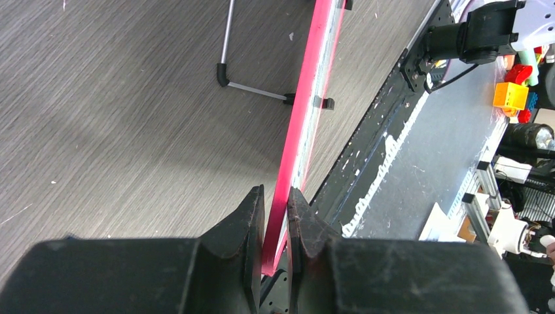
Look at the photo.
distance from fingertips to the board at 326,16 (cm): 9
